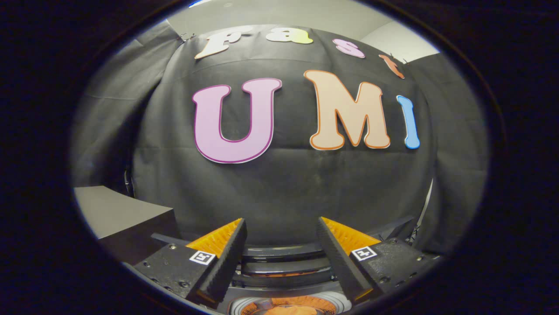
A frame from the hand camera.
real distance point (x=343, y=90) to point (x=320, y=209)	45.3 cm
point (x=348, y=133) distance from lens	39.8 cm
range to point (x=320, y=209)	42.1 cm
